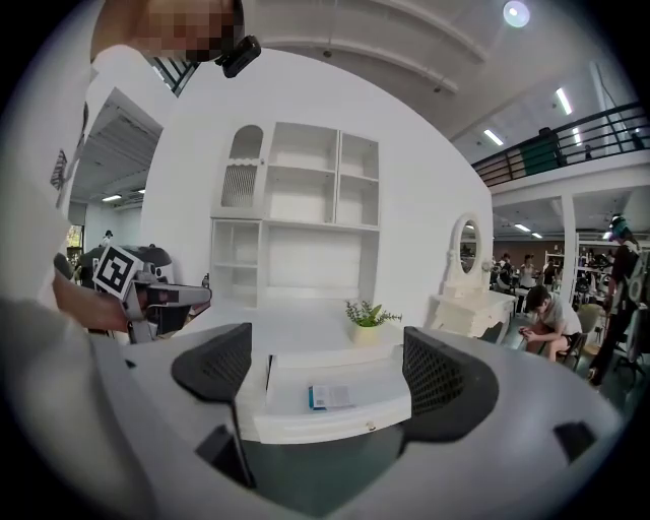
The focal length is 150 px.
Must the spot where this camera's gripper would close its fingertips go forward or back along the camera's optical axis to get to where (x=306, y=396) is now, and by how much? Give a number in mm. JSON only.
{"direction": "forward", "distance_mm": 298}

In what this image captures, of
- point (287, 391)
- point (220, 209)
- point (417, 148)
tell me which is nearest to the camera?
point (287, 391)

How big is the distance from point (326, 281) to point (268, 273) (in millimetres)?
425

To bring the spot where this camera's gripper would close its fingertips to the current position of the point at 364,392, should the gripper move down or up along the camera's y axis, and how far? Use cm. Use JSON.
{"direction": "down", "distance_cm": 43.1}

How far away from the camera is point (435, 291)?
1.261m

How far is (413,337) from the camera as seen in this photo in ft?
0.222

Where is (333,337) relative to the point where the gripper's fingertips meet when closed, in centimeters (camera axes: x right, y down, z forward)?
(4.4, 29.7, 49.4)

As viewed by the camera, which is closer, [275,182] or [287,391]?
[287,391]

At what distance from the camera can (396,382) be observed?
1.505 ft

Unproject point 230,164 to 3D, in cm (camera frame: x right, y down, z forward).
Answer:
(-53.1, -51.0, 70.3)

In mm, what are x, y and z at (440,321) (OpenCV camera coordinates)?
(1041, 600, 1125)

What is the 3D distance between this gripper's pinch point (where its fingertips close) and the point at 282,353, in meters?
0.495

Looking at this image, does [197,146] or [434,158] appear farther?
[434,158]

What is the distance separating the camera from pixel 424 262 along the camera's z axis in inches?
47.61

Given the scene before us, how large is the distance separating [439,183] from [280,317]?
1.749 meters

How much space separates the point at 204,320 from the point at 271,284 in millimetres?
520

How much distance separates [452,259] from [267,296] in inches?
65.03

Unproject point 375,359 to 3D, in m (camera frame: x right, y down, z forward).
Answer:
(0.227, 0.469, 0.594)

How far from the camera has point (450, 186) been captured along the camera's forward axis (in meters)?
1.233

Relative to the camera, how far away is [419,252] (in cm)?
119.5

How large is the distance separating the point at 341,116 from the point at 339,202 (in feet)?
2.650

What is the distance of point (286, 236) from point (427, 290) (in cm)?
130.8

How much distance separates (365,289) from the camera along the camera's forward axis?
1057 mm

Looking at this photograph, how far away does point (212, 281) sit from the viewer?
2.402 feet

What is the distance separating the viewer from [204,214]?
3.229 ft

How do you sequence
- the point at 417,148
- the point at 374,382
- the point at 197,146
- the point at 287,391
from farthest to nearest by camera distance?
the point at 417,148 → the point at 197,146 → the point at 374,382 → the point at 287,391
